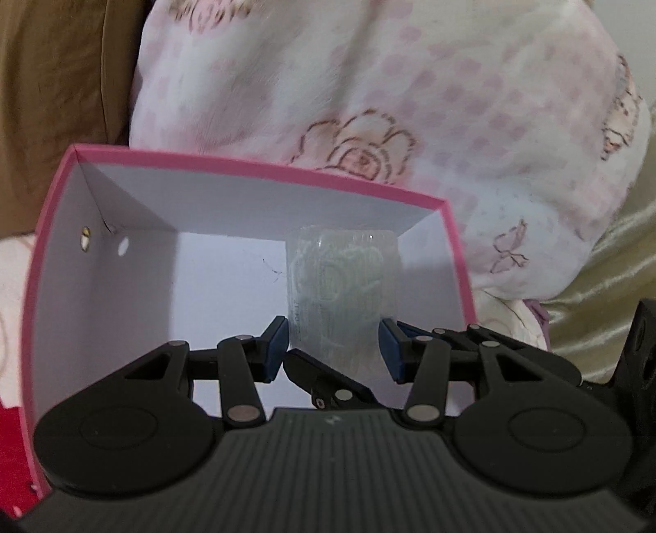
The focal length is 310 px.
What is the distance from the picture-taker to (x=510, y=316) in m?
0.384

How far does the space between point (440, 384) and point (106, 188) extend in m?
0.225

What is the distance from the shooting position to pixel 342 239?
0.512 feet

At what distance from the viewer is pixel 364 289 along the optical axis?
157 millimetres

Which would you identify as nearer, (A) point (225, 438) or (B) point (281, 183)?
(A) point (225, 438)

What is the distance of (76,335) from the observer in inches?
6.04

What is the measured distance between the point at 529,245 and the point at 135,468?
0.386 metres

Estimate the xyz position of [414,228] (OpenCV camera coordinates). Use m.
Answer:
(0.077, -0.024, 0.279)

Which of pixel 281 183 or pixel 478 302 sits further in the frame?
pixel 478 302

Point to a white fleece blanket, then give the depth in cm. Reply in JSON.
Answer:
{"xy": [369, 103], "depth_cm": 20.5}

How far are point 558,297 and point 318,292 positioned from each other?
82.9 centimetres

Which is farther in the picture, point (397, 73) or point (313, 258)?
point (397, 73)

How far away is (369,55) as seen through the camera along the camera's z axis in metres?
0.177

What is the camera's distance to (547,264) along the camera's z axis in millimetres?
330

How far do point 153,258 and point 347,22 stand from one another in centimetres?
23.5

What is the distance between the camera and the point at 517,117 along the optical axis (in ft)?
0.700

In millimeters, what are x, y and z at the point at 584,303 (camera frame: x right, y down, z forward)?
(663, 130, 591)

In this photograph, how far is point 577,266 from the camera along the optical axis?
358mm
